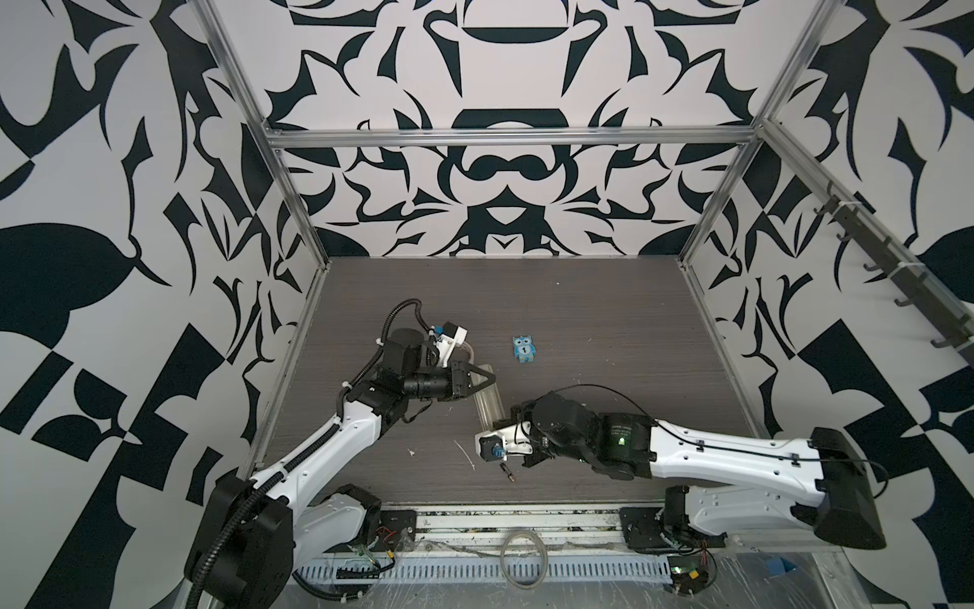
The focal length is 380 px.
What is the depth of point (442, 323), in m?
0.764
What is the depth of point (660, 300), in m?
1.155
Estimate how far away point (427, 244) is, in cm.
122.2
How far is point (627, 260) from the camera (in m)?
1.249
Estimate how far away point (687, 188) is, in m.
1.091
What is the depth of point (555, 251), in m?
1.270
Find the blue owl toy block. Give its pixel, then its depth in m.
(524, 347), 1.004 m
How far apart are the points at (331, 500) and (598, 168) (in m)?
0.966
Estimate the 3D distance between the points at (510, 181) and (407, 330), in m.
0.581
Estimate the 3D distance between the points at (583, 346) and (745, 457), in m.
0.572
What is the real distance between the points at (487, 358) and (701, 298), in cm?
71.4
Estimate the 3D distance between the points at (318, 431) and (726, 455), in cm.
52.3
